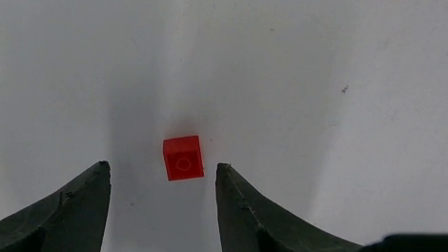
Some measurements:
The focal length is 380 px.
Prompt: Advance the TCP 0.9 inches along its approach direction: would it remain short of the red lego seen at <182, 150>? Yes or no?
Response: No.

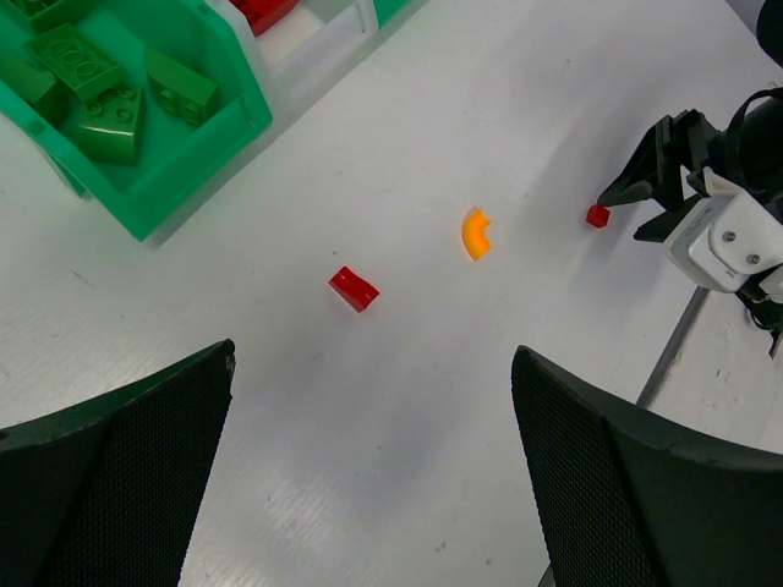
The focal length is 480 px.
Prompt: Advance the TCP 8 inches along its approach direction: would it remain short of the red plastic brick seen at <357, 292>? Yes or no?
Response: No.

